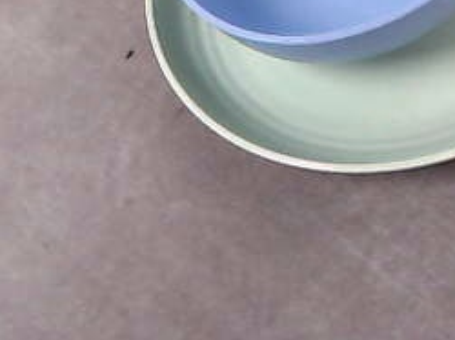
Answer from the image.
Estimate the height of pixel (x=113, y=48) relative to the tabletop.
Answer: Around 0.0 centimeters
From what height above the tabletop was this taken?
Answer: Around 30.2 centimeters
